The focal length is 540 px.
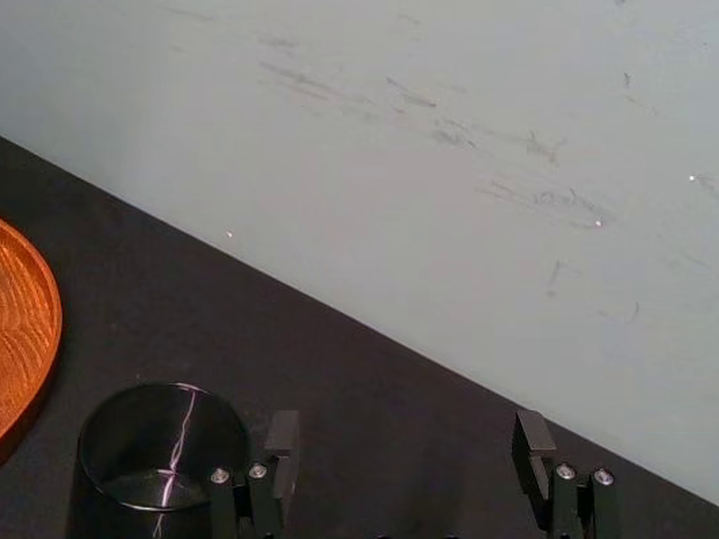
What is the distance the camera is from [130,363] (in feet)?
1.070

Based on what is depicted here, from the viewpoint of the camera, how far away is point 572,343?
39.6 cm

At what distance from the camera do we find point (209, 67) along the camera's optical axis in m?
0.412

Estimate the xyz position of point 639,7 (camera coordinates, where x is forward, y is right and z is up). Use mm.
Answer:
(304, 166, 155)

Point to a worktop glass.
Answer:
(150, 476)

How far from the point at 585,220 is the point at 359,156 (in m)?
0.168

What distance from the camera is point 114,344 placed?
33.5 cm

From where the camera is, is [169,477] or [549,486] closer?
[549,486]

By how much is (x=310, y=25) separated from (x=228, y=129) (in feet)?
0.348

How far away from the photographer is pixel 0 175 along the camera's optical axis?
45.8cm

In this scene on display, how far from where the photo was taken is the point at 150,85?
0.436 metres

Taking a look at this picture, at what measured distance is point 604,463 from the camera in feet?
1.299

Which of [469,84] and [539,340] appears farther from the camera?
[539,340]

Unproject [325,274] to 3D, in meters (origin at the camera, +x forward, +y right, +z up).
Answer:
(0.445, -0.028, -0.004)

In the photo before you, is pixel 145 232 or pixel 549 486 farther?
pixel 145 232

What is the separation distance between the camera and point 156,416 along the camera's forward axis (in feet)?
0.813

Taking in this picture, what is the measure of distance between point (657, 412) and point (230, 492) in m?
0.362

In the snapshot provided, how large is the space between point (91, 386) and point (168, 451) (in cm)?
7.4
